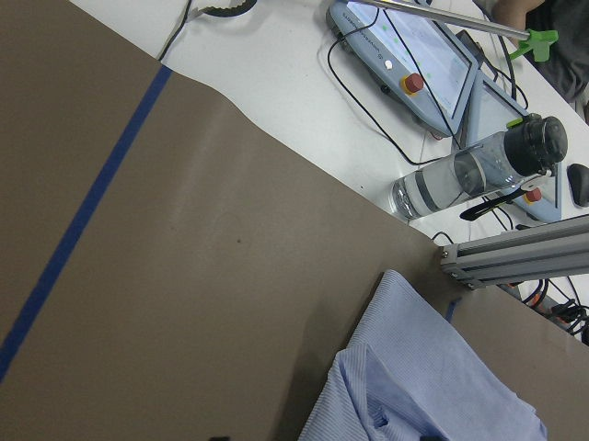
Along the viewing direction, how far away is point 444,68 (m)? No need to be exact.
About 0.77 m.
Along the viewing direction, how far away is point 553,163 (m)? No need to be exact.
About 0.49 m.
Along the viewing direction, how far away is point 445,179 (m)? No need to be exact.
About 0.59 m.
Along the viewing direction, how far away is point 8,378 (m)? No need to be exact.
About 0.27 m.
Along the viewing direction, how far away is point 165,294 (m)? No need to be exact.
About 0.33 m.
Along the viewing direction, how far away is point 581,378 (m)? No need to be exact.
About 0.64 m.
